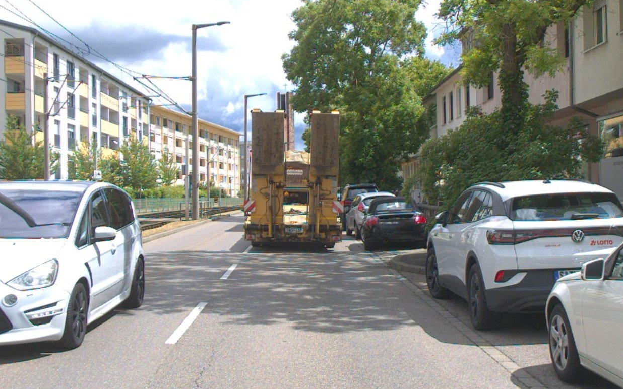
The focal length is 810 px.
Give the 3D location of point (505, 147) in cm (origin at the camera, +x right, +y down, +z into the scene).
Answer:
(393, -91, 1654)

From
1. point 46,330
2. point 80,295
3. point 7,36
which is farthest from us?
point 7,36

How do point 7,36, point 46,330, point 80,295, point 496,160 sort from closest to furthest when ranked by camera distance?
point 46,330, point 80,295, point 496,160, point 7,36

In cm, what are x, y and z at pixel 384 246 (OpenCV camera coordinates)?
(205, 138, 2271)

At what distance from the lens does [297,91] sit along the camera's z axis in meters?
44.8

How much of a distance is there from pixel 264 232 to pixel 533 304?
12.7 m

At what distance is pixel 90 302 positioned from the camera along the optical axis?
8.30m

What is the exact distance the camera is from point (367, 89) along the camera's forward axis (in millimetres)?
42799

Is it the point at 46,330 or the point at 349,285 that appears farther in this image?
the point at 349,285

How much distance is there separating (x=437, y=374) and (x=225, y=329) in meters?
2.90

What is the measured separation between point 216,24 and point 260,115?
22.5m

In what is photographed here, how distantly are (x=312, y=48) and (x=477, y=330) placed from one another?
35.2 meters

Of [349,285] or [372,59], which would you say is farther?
[372,59]

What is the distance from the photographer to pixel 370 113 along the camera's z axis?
4792cm

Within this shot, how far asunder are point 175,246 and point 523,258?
15172 mm

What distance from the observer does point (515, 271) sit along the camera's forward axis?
335 inches

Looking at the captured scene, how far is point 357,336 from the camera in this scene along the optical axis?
8.74 meters

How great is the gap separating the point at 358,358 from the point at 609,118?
15.9 meters

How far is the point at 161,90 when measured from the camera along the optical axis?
139ft

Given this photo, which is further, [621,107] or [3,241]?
[621,107]

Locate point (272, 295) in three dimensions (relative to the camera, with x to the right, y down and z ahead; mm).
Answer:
(-583, 1427, 12108)

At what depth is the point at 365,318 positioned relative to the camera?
10.1 metres

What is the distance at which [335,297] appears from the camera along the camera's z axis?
1194 cm
